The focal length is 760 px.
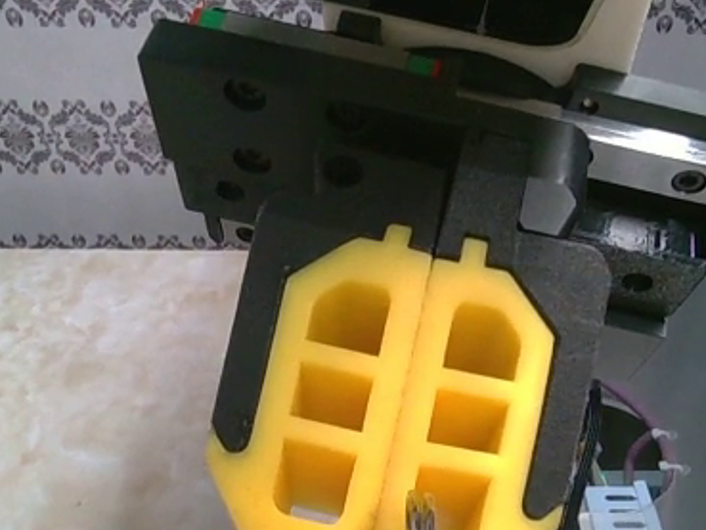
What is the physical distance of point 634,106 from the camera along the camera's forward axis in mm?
126

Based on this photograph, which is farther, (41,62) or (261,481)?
(41,62)

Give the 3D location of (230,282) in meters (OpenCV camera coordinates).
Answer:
(-0.100, 0.015, 0.636)

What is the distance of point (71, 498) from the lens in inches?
17.60

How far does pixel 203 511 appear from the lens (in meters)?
0.434

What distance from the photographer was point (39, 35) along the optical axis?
668mm

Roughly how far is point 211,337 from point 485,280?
19.04 inches

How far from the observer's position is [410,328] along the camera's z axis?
0.355 feet

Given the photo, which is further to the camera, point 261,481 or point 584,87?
point 584,87

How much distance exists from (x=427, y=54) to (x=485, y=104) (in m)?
0.017

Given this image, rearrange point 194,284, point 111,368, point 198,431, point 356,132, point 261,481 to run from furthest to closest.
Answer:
point 194,284
point 111,368
point 198,431
point 356,132
point 261,481

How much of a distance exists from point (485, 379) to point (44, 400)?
481 mm

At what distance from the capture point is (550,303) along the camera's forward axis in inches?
4.30

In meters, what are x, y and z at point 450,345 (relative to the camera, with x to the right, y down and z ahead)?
(0.015, 0.012, 0.115)

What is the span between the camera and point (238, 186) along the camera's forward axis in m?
0.146

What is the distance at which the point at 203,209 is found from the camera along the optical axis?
15.3cm

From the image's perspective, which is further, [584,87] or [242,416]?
[584,87]

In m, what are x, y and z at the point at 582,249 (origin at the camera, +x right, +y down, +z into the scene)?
(0.035, -0.002, 0.112)

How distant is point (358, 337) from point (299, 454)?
2.1 cm

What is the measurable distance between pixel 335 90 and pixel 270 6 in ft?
1.805

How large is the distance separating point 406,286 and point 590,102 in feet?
0.159

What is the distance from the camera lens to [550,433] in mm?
104

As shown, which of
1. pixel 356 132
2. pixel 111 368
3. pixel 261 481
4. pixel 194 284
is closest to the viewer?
pixel 261 481
